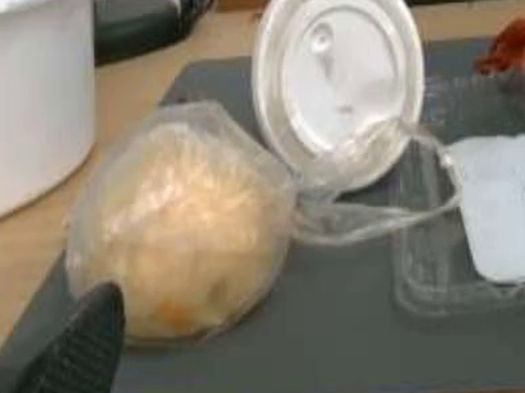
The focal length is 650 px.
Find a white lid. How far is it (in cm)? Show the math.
Pixel: (337, 65)
Edge pixels: (252, 88), (414, 22)
Span in pixels = √((414 - 252)² + (88 - 22)²) = 175 px
Physical span ≈ 8.7 cm
Distance = focal length · physical span / span in pixels = 650 · 8.7 / 175 = 32.3 cm
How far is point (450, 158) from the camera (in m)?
0.345
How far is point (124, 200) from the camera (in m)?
0.254
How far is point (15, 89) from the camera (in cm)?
34.8
